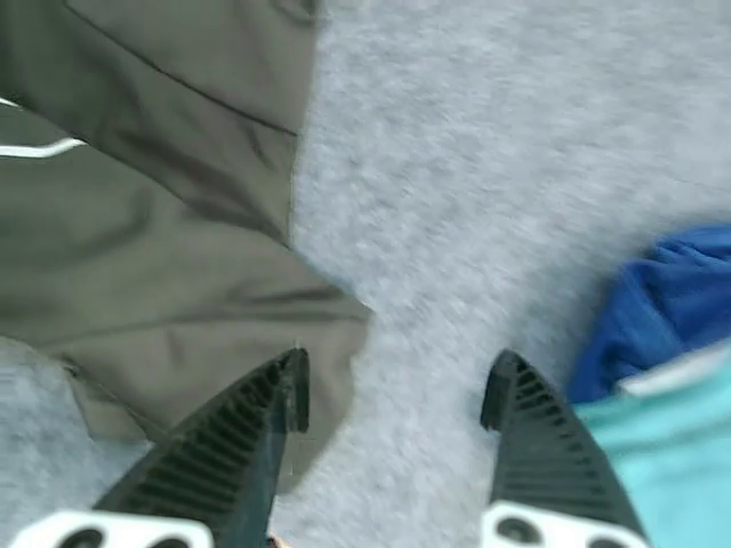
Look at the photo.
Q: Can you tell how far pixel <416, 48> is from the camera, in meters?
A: About 0.226 meters.
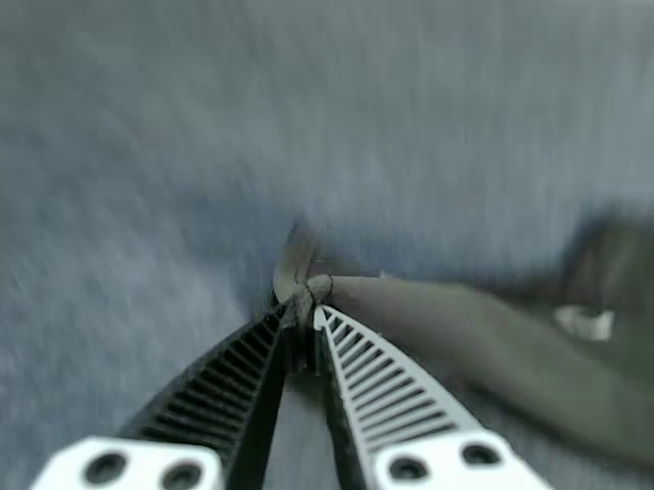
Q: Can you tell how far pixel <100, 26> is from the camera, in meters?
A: About 0.334 meters.
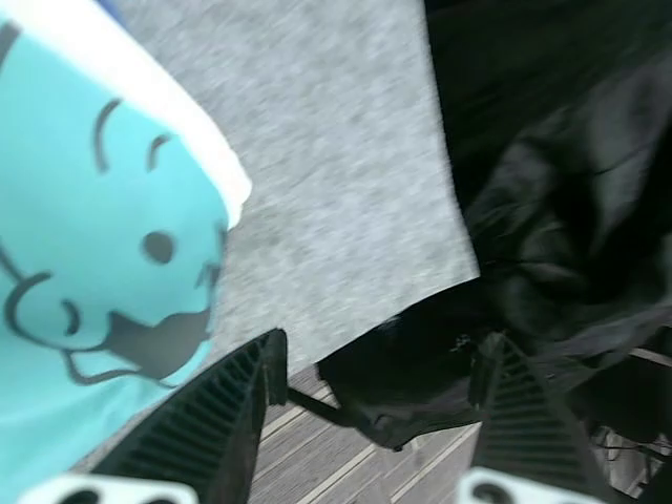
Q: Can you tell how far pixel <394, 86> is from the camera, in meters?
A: About 0.255 meters.
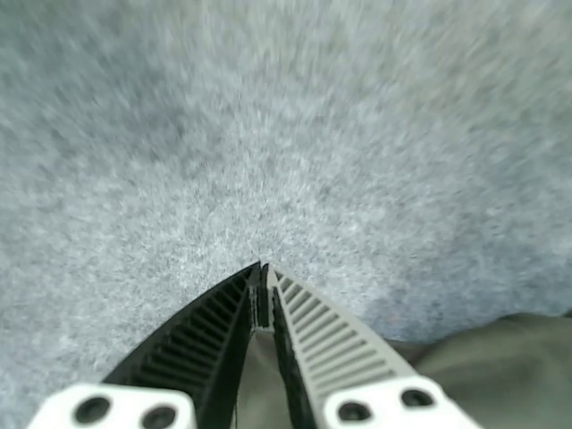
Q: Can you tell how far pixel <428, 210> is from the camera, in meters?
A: About 0.170 meters.
